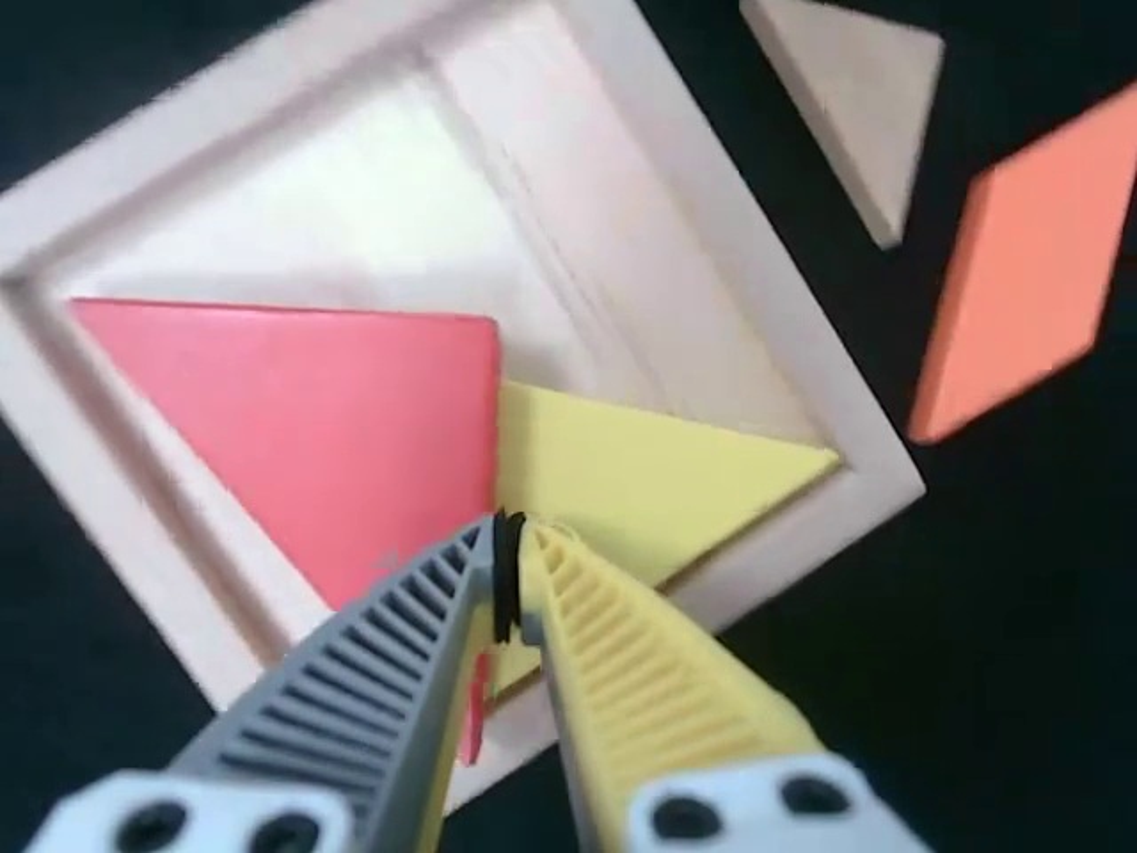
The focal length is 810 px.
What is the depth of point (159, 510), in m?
0.14
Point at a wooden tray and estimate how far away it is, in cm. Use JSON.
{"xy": [510, 160], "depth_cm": 14.3}
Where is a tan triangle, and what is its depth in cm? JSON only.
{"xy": [858, 71], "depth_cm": 14.0}
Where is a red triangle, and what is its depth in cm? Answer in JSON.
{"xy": [345, 425], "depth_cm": 13.5}
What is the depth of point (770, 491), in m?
0.14
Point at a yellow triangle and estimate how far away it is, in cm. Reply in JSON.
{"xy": [652, 489], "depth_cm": 14.3}
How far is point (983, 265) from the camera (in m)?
0.14
